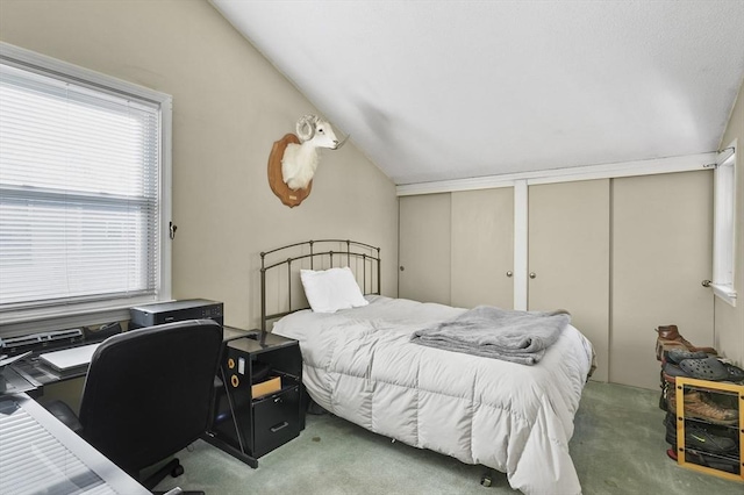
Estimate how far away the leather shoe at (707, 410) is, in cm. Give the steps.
Opposite edges: (684, 402), (738, 413)
Actual size across the line of sight ~ 32.2 cm
Apparent size = sqrt((738 - 684)**2 + (413 - 402)**2) = 55 px
Focal length ~ 390 px
Distance = focal length * actual size / apparent size = 390 * 32.2 / 55 = 228.3 cm
